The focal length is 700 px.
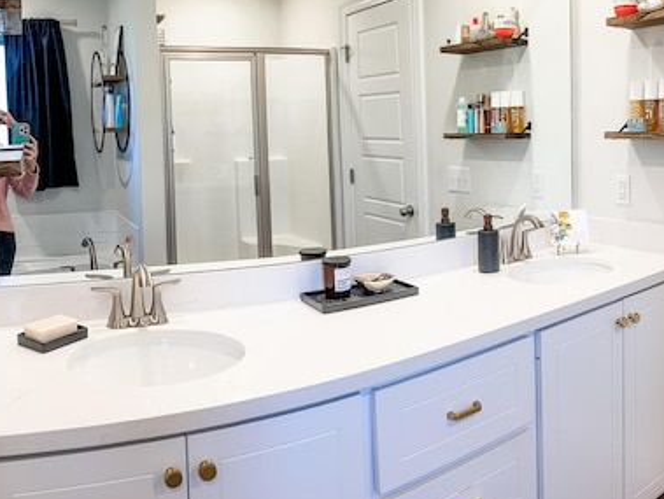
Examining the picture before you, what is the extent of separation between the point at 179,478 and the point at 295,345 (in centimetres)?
44

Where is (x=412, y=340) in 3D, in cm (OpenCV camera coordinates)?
(19, 21, 163)

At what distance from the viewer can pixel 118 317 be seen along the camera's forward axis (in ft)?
5.73

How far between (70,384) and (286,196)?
887 mm

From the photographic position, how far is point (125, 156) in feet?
5.92

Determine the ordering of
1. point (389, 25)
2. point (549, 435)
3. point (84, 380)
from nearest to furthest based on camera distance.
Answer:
1. point (84, 380)
2. point (549, 435)
3. point (389, 25)

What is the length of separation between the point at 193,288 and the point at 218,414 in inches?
26.4

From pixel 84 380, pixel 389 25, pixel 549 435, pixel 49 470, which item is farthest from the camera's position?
pixel 389 25

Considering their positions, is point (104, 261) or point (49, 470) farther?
point (104, 261)

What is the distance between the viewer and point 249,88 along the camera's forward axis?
6.48 feet

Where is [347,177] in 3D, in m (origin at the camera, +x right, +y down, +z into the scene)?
(0.05, -0.23, 2.22)

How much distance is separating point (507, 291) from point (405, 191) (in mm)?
500

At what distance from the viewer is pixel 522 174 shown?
2.68 meters

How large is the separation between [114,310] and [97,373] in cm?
18

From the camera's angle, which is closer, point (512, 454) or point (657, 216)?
point (512, 454)

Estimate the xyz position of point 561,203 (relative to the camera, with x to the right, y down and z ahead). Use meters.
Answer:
(0.93, -0.19, 2.79)

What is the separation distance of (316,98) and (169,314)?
0.79m

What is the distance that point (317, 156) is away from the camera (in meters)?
2.14

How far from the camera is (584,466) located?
2035 mm

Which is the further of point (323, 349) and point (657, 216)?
point (657, 216)

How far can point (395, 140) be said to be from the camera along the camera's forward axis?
92.1 inches

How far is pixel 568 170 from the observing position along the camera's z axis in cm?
279

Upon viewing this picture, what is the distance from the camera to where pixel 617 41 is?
2.56 metres
